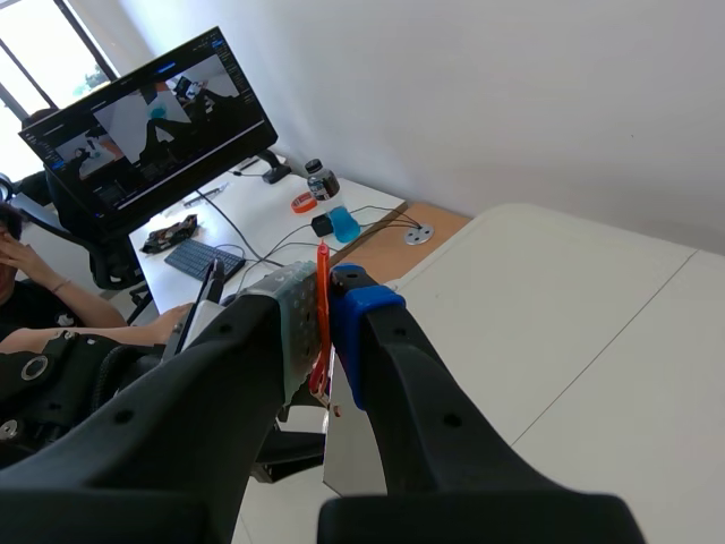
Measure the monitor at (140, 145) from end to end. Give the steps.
Actual size: about 60.8 cm
Endpoints: (64, 187), (250, 87)
Apparent size = sqrt((250 - 64)^2 + (187 - 87)^2) = 211 px
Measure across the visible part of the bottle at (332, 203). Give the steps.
Actual size: about 23.2 cm
Endpoints: (311, 160), (351, 240)
Apparent size = sqrt((351 - 311)^2 + (240 - 160)^2) = 89 px
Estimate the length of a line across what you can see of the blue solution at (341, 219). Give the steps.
Actual size: about 9.4 cm
Endpoints: (335, 207), (352, 240)
Apparent size = sqrt((352 - 335)^2 + (240 - 207)^2) = 37 px
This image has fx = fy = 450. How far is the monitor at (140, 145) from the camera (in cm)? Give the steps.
Distance from the camera = focal length * actual size / apparent size = 450 * 60.8 / 211 = 129.7 cm
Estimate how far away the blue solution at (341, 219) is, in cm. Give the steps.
Distance from the camera = focal length * actual size / apparent size = 450 * 9.4 / 37 = 114.3 cm
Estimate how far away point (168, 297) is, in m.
1.31
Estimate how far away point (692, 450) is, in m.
0.34
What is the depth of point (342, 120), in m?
1.25
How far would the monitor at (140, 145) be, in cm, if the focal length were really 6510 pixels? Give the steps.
Distance from the camera = focal length * actual size / apparent size = 6510 * 60.8 / 211 = 1875.9 cm
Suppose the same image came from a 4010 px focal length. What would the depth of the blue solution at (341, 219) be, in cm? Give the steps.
Distance from the camera = focal length * actual size / apparent size = 4010 * 9.4 / 37 = 1018.8 cm
